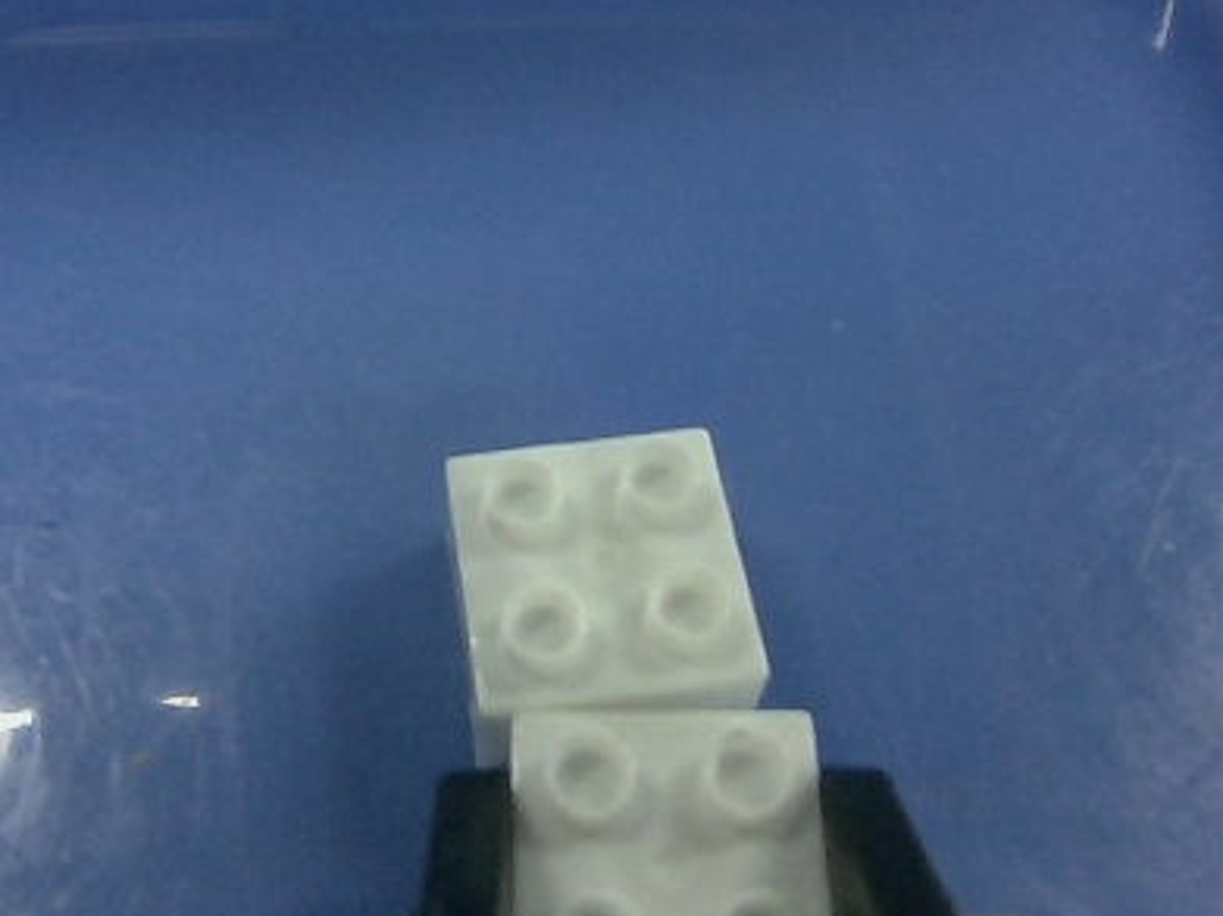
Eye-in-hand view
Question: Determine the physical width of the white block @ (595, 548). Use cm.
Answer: 3.1

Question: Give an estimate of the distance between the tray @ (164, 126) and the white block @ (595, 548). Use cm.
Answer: 10.6

